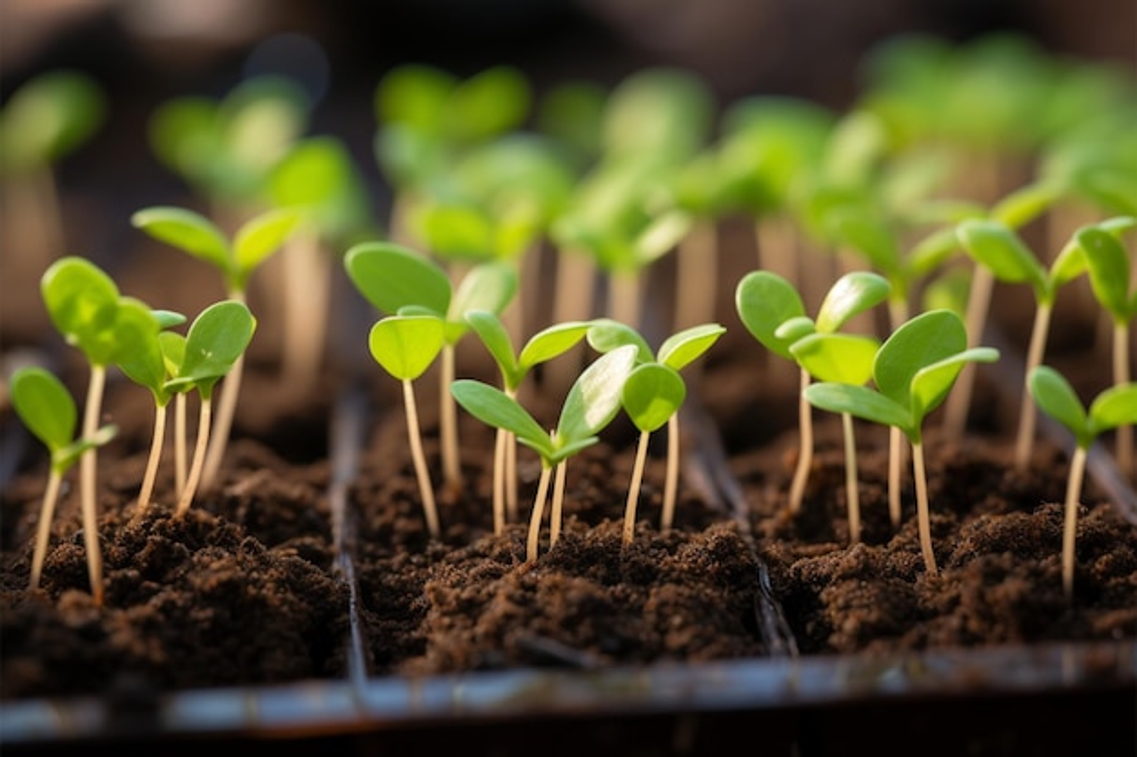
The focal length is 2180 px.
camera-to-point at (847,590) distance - 280 mm
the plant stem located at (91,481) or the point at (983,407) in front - the plant stem located at (91,481)
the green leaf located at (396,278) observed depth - 295 mm
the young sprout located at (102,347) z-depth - 267 mm
